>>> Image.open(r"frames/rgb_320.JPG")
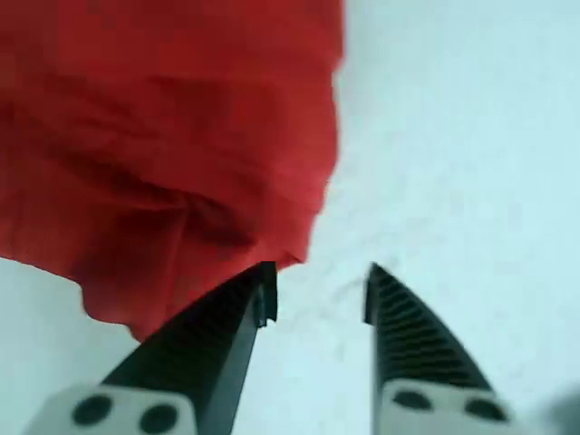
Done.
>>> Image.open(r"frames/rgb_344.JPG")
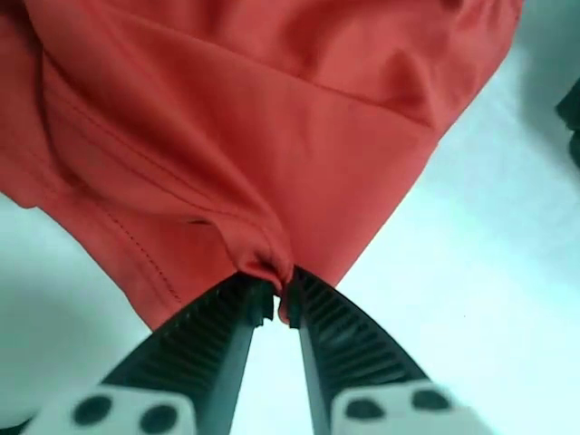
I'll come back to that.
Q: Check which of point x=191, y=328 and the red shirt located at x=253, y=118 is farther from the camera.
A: red shirt located at x=253, y=118
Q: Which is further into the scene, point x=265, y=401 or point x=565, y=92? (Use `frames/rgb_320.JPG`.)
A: point x=265, y=401
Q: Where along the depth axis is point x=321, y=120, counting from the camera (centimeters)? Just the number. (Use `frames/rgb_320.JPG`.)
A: 16.2
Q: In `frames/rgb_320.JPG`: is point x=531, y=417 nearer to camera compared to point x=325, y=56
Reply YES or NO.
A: NO
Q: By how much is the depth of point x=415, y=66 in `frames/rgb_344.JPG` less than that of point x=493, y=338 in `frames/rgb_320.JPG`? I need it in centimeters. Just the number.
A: 4.6
